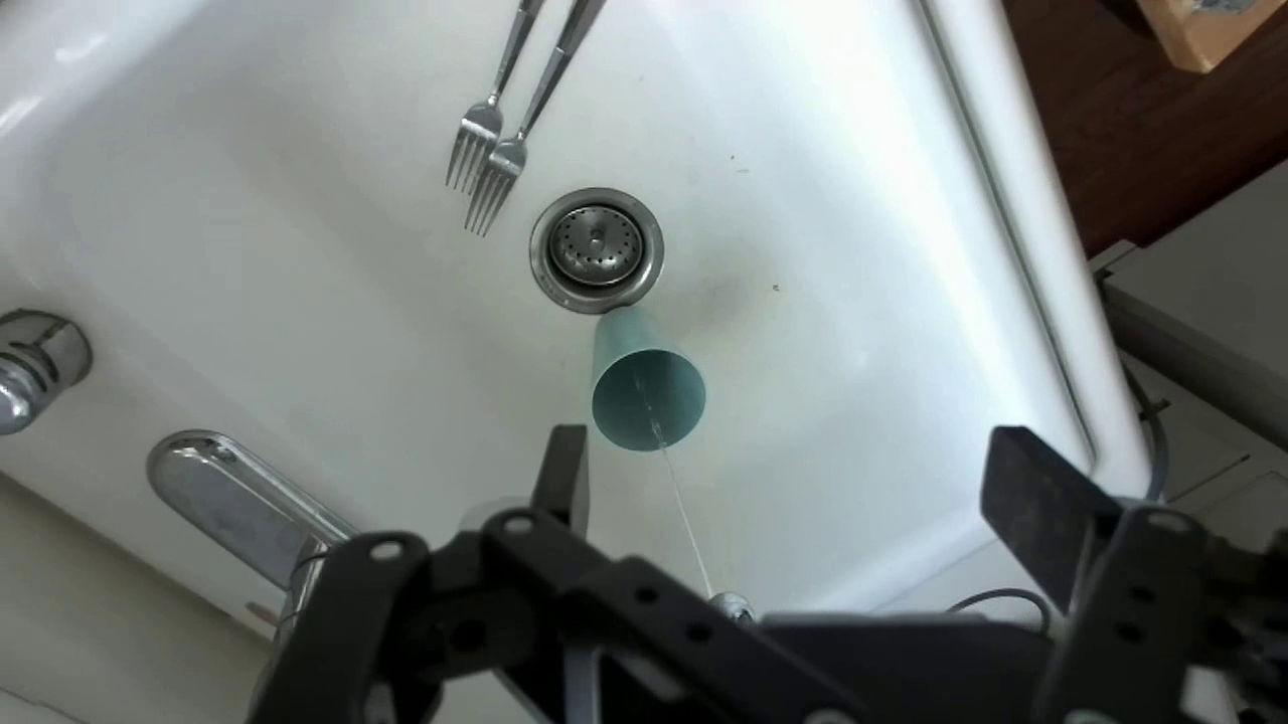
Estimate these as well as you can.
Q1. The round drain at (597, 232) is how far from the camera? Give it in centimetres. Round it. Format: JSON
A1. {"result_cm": 63}

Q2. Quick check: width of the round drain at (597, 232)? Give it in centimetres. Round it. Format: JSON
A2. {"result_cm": 11}

